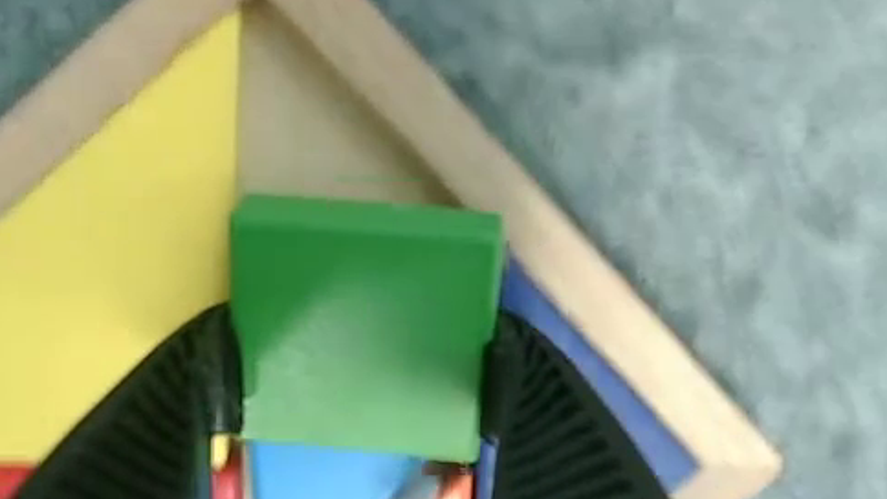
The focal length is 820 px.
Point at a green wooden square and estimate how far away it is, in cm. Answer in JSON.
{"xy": [365, 301], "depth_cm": 11.4}
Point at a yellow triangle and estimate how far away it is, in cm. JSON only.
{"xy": [6, 347], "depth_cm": 12.0}
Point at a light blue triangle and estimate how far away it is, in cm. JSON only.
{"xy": [316, 494], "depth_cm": 12.7}
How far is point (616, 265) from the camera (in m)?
0.133
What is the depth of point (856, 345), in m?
0.136
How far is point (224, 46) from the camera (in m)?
0.118
